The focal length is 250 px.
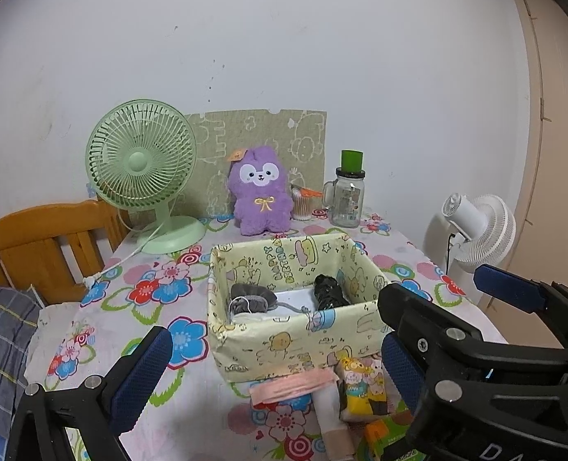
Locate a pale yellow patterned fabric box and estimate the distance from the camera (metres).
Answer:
(284,343), 0.212 metres

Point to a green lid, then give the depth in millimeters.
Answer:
(352, 161), 556 millimeters

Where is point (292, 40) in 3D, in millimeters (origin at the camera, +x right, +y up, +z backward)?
(26, 494, -516)

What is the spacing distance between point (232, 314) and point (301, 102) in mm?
545

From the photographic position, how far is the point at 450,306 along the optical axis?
34.9cm

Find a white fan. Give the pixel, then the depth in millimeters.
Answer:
(478,232), 642 millimeters

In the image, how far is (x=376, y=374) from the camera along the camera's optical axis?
22.7 cm

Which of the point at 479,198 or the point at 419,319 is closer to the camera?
the point at 419,319

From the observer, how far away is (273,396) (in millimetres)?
218

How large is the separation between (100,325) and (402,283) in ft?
1.697

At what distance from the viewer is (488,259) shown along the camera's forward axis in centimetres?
59.1

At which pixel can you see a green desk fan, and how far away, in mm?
(145,171), 385 mm

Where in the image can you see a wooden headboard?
(38,244)

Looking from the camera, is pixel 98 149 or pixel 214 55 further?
pixel 214 55

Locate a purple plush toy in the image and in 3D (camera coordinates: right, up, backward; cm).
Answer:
(260, 196), at (-5.2, 7.7, -55.6)

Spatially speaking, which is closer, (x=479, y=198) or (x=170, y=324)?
(x=170, y=324)

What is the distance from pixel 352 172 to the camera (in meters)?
0.562

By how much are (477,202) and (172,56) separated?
40.64 inches

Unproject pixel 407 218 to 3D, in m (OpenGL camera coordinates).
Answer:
(0.427, 0.051, -0.806)

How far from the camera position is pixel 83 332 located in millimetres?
276

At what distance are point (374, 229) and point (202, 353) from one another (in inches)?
19.41

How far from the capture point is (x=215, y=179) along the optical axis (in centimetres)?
64.2

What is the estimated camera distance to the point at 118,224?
1.905 ft
